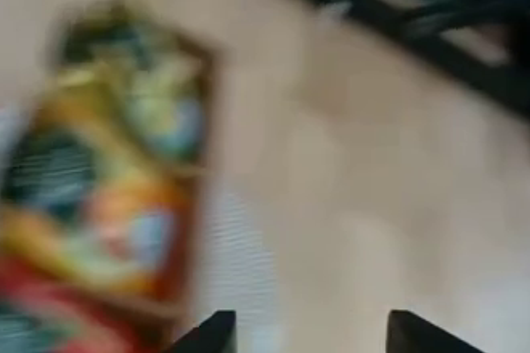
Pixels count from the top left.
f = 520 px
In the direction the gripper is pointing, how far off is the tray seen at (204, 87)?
about 0.20m

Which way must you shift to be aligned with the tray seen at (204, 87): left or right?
left

